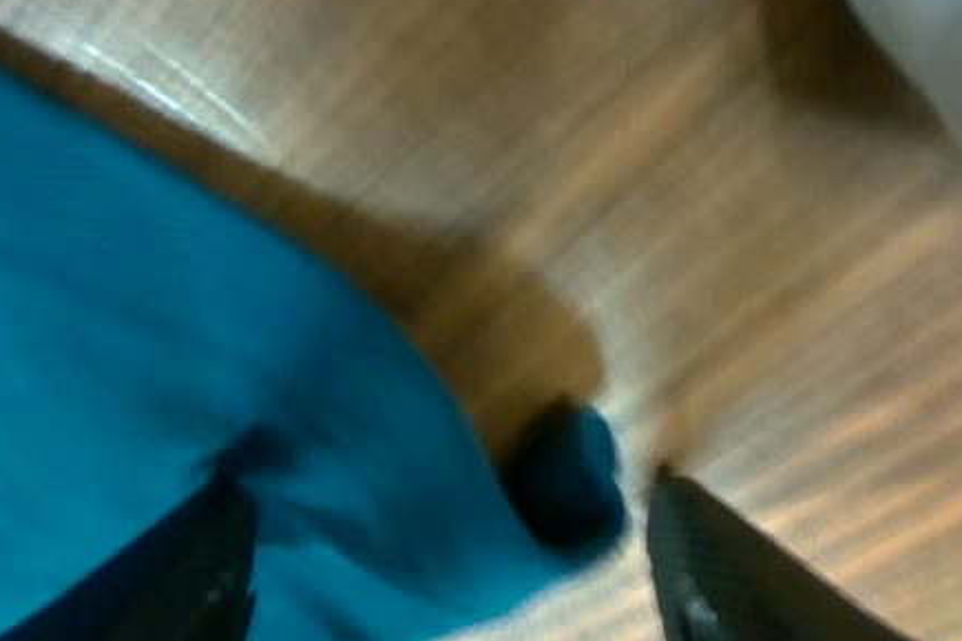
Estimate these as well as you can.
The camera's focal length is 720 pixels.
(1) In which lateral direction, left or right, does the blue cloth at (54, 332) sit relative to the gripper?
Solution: Left for the blue cloth at (54, 332).
